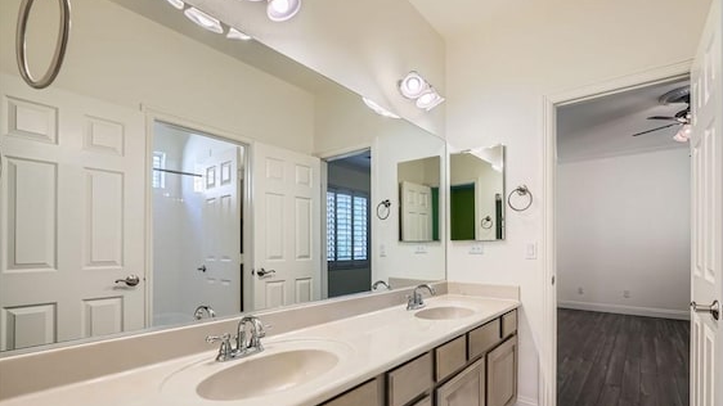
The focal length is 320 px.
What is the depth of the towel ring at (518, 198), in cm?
210.4
